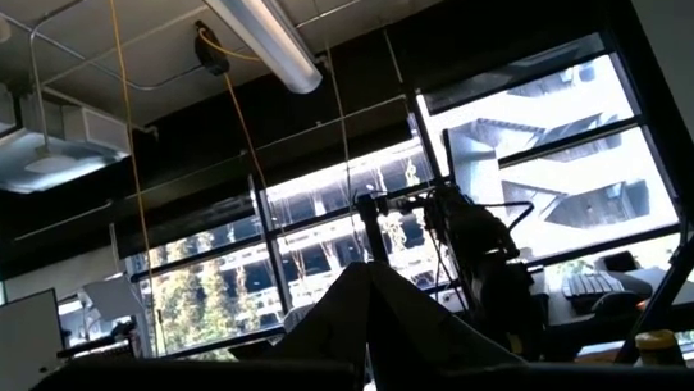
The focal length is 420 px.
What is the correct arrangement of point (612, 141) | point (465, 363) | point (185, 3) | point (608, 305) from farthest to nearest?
point (612, 141)
point (185, 3)
point (608, 305)
point (465, 363)

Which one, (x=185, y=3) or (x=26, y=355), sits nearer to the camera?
(x=185, y=3)

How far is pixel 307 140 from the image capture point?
3.233m

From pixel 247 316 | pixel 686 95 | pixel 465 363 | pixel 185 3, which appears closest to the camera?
pixel 465 363

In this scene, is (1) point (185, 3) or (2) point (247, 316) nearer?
(1) point (185, 3)

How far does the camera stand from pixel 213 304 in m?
3.366

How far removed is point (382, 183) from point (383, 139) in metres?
0.338

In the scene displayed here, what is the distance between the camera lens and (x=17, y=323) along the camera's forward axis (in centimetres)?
312.5

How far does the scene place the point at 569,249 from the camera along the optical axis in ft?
9.658

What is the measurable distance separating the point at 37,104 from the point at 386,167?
8.247 feet

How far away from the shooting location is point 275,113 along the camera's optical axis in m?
3.278

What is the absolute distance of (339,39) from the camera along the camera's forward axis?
312.4 centimetres

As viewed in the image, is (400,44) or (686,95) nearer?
(686,95)

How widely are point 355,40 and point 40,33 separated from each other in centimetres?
206.5

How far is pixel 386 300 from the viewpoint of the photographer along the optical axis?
81 mm

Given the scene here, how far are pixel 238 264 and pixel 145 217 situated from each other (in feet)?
3.033

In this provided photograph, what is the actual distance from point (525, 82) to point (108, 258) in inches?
143.16

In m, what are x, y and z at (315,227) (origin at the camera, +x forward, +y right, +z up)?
(3.302, -0.255, -0.257)

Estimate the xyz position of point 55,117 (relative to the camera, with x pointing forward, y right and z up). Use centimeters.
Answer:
(287.8, -209.2, 56.2)

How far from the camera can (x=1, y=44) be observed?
7.946ft

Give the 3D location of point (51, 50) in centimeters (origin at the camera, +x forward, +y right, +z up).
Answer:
(256.6, -188.3, 92.3)

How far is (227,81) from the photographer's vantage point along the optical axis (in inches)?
128.17

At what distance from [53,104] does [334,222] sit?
2.228m
